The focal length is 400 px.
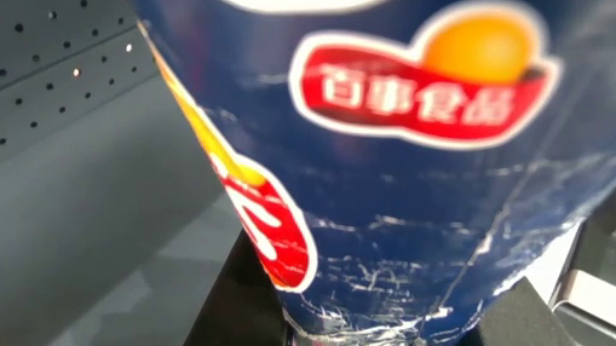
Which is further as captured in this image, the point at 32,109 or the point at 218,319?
the point at 32,109

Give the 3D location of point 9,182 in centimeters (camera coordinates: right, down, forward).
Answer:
(-21.8, 0.7, 29.7)

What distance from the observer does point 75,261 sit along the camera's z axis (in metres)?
0.265

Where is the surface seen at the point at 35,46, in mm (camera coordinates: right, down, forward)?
(-197, -92, 298)

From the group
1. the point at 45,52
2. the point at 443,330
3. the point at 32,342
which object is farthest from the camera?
the point at 45,52

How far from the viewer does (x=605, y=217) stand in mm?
441

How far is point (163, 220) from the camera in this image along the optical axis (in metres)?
0.294

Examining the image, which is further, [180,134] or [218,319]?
[180,134]

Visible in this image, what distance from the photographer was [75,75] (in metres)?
0.334

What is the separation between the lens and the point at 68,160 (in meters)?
0.316

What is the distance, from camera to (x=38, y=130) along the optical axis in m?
0.327

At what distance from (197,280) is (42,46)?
207 mm

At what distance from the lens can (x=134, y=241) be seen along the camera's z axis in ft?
0.919

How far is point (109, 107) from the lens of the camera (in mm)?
361

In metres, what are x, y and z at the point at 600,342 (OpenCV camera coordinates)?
(0.283, 0.164, 0.360)

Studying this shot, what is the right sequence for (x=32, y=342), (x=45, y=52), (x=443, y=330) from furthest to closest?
1. (x=45, y=52)
2. (x=32, y=342)
3. (x=443, y=330)

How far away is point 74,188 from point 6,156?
64 mm

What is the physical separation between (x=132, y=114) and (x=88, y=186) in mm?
85

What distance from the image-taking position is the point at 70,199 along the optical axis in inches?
11.58

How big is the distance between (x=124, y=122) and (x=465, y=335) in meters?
0.343

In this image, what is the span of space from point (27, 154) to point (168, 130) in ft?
0.347

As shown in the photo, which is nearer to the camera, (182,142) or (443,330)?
(443,330)

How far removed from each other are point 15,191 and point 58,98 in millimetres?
83
